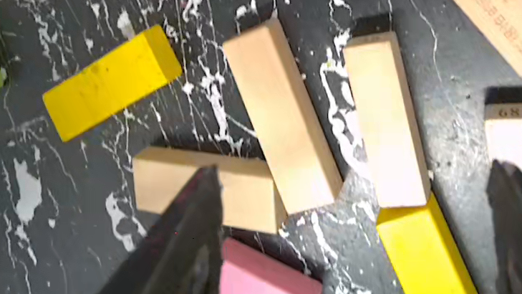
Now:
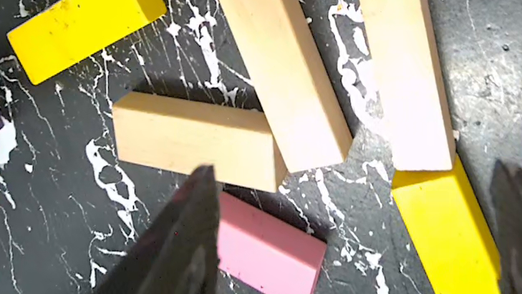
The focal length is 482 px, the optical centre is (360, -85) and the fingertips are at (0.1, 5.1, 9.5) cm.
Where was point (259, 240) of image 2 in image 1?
[262, 280]
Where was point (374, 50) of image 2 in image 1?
[358, 101]
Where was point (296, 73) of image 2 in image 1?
[293, 123]
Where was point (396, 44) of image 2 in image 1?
[377, 95]
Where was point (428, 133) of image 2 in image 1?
[406, 174]
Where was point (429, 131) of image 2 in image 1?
[407, 172]
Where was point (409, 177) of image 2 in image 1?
[392, 213]
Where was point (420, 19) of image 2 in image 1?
[395, 73]
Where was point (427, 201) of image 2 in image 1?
[407, 235]
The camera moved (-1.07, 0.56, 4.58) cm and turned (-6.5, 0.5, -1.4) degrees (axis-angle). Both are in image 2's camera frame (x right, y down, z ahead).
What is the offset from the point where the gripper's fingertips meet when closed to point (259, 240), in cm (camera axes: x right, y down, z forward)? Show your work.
In image 1: (262, 280)
Lens distortion: small, but non-square pixels can throw off triangulation
Depth by eye ≈ 23.1 cm
Right of the camera ≈ -4.8 cm
Down from the camera ≈ 14.5 cm
From the fingertips = (right, down, depth) − fingertips = (-4.8, 14.5, 23.1) − (0.1, 5.1, 9.5) = (-4.9, 9.4, 13.6) cm
Between the fingers? no
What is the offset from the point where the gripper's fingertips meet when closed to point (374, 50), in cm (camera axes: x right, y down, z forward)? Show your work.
In image 1: (358, 101)
Lens distortion: small
With the camera's turn undone = (358, 101) rotated by (6.5, -0.5, 1.4) degrees = (350, 40)
Disparity in x = 350 − 374 = -24 px
Pixels from centre = 350 − 360 = -10 px
Depth = (focal length × move right − pixels from centre × move ahead) / disparity = (482 × (-1.07) − (-10) × 4.58) / (-24) = (-515.74 − (-45.8)) / (-24) = -469.94 / (-24) = 19.6 cm
Right of the camera ≈ 0.5 cm
Down from the camera ≈ 5.1 cm
From the fingertips = (right, down, depth) − fingertips = (0.5, 5.1, 19.6) − (0.1, 5.1, 9.5) = (0.4, 0.0, 10.1) cm
Between the fingers? no
